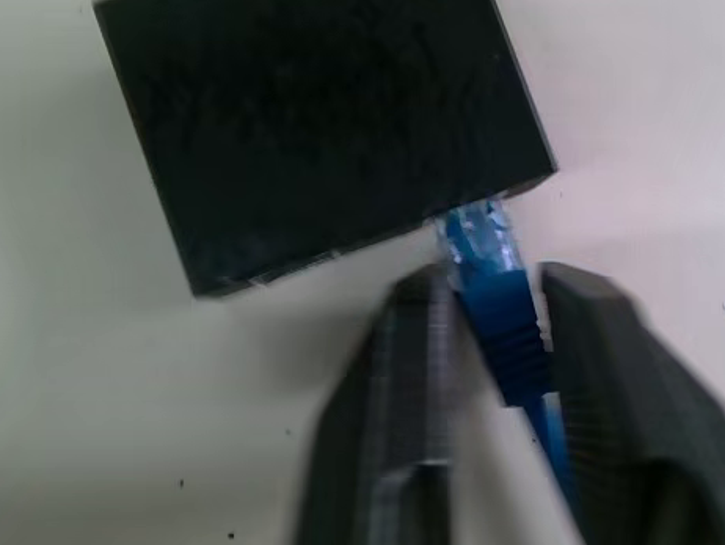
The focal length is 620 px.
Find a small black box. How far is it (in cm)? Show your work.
Pixel: (327, 95)
Edges: (145, 152), (503, 28)
Size in pixels = sqrt((503 - 145)^2 + (152 - 28)^2) = 379 px
Physical size ≈ 5.4 cm
Distance = focal length * physical size / size in pixels = 620 * 5.4 / 379 = 8.8 cm
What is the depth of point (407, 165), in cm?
8.9
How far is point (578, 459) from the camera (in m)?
0.079
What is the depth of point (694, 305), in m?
0.115
